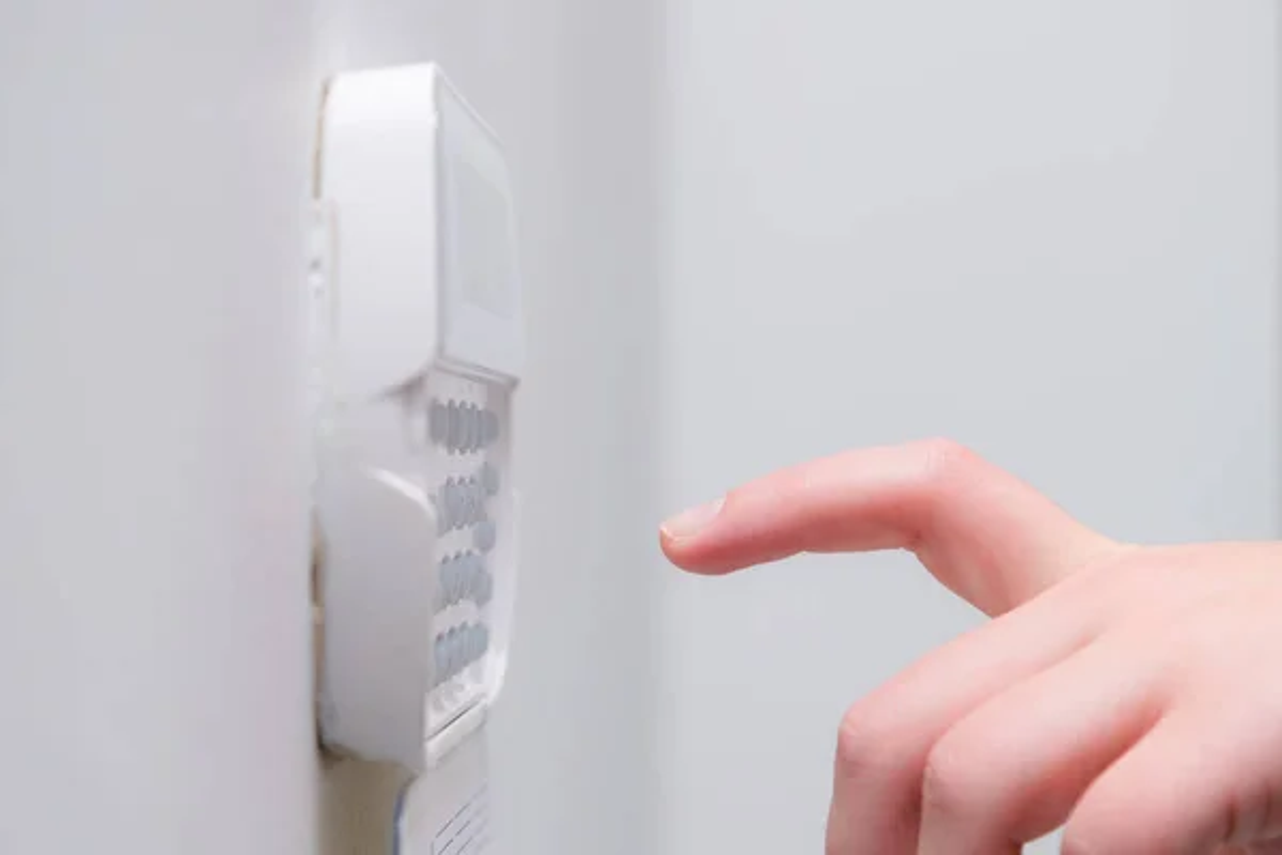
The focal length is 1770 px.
the white keypad located at (464,531) distance to camera ... 374 millimetres
camera-to-white plastic housing located at (415,413) distance ... 338 millimetres
estimated depth of point (877,482) ... 355 millimetres
distance camera to point (92,541) ... 273 millimetres
point (1193,680) observed depth ... 296 millimetres
range to point (221,383) ... 311 millimetres
the white keypad located at (464,531) distance from the white plastic housing located at (415,413) ... 44 millimetres
Euclidean distance point (1193,680) to point (92,541) ... 180 millimetres
